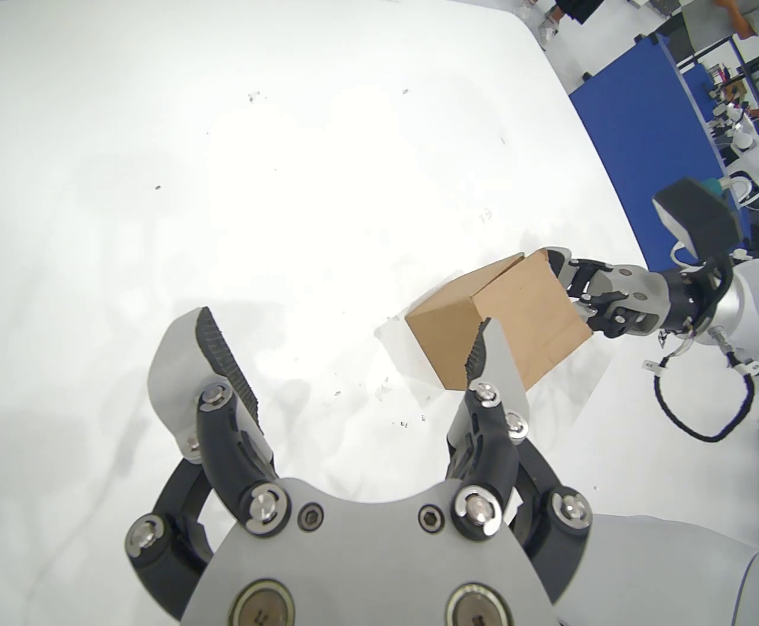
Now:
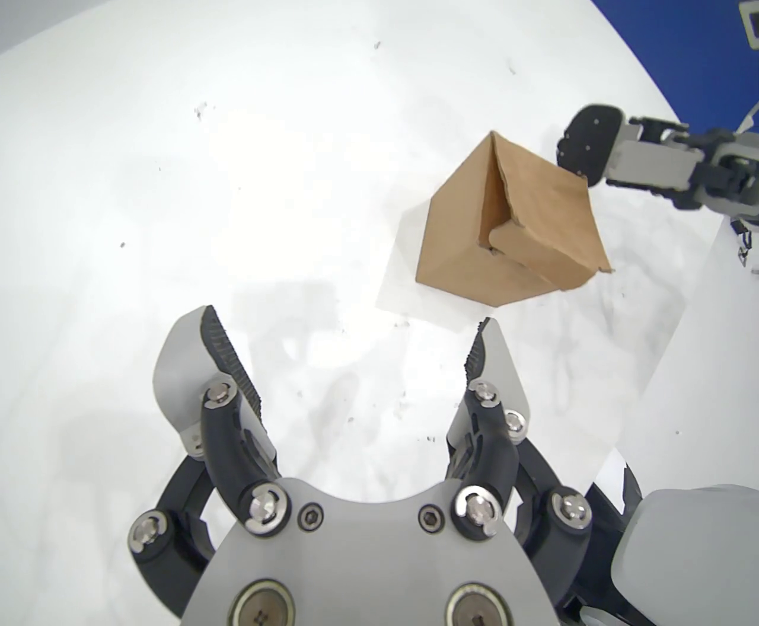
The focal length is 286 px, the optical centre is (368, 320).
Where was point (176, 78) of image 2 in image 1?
[237, 64]
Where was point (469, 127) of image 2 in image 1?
[465, 175]
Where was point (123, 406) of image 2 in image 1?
[123, 337]
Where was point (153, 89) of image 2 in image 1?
[215, 65]
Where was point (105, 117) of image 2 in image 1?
[166, 74]
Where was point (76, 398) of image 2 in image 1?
[74, 318]
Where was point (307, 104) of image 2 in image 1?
[343, 119]
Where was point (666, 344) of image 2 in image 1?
[596, 384]
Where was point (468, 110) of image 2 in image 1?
[466, 161]
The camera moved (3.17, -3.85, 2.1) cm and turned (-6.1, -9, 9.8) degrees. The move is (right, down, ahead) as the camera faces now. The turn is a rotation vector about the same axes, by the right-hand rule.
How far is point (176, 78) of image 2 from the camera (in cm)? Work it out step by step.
Match in image 1: (237, 64)
Lens distortion: too large to triangulate
Estimated depth ≈ 19.7 cm
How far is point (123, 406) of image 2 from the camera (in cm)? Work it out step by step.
Match in image 1: (123, 337)
Lens distortion: too large to triangulate
Estimated depth ≈ 16.4 cm
